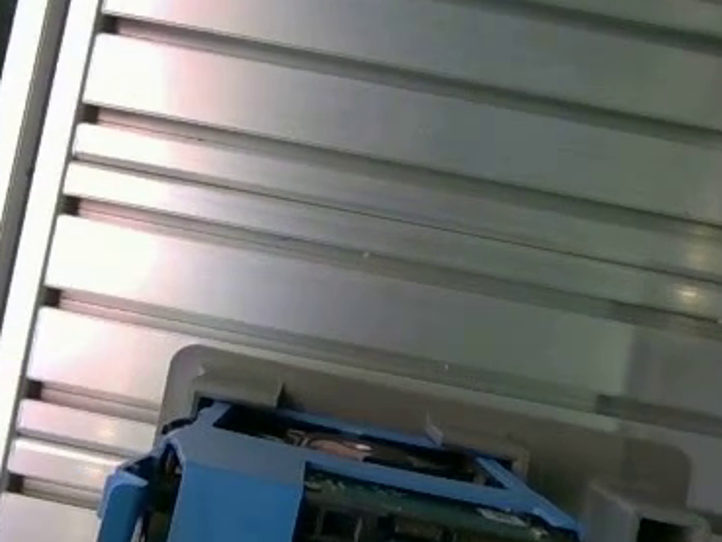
What distance separates the spot at pixel 65,400 from the camera? In centimetres, please. A rough figure will do.
Answer: About 32 centimeters.
What's the distance from my viewpoint to the spot at pixel 180,263? In centimetres, please. A rough figure will do.
Answer: About 32 centimeters.
I'd like the distance from the camera to the spot at pixel 255,535. In centimetres, please. A rough figure will do.
Answer: About 16 centimeters.
